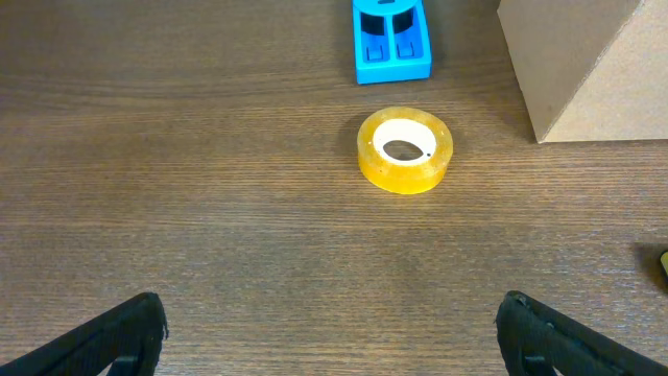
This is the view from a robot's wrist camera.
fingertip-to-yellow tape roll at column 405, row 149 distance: 14.7 centimeters.
